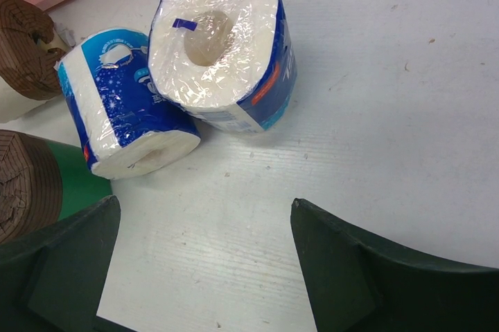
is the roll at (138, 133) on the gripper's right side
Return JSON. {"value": false}
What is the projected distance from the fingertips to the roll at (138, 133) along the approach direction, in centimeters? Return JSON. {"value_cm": 9.5}
